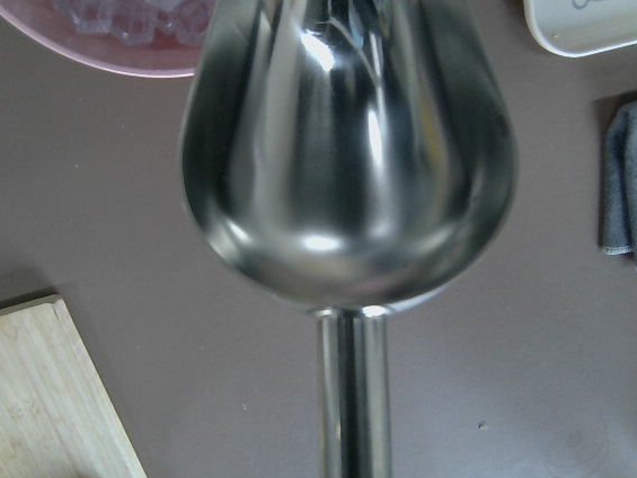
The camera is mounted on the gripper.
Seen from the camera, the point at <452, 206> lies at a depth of thirteen centimetres.
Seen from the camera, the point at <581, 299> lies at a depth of forty-one centimetres.
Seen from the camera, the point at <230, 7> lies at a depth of thirteen centimetres.
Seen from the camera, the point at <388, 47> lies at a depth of twelve centimetres.
